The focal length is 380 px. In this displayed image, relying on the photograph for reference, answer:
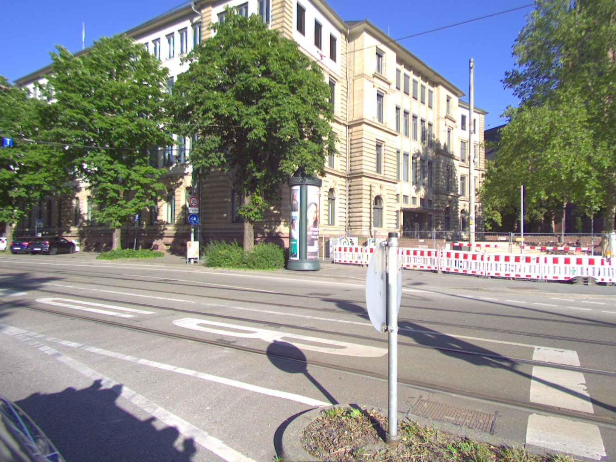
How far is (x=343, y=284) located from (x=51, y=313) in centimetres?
855

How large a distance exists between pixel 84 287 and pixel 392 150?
29524mm

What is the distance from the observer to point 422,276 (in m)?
16.8

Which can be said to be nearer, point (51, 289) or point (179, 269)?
point (51, 289)

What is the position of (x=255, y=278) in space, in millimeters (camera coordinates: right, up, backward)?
(-2129, -1873, -15782)

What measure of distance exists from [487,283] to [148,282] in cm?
1199

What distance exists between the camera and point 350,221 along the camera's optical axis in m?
33.1

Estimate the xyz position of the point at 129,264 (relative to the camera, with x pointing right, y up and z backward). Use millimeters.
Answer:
(-10809, -1973, -23790)

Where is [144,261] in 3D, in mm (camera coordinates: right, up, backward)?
(-10629, -1940, -25528)

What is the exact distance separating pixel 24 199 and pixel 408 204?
1488 inches

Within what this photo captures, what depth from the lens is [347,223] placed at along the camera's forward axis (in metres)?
33.4

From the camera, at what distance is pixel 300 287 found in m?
12.4

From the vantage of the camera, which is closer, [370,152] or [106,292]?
[106,292]

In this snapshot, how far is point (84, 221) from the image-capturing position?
39.6m

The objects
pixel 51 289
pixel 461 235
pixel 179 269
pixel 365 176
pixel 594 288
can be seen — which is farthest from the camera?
pixel 461 235

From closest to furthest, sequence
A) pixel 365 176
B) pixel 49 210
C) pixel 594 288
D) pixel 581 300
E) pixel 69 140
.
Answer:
pixel 581 300 < pixel 594 288 < pixel 69 140 < pixel 365 176 < pixel 49 210

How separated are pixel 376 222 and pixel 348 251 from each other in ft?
44.1

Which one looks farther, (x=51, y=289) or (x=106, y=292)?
(x=51, y=289)

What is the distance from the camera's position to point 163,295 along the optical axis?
33.5 feet

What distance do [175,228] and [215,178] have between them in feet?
19.9

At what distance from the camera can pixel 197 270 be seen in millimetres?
19956

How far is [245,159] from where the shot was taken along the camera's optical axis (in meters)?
19.2

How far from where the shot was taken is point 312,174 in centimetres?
1788
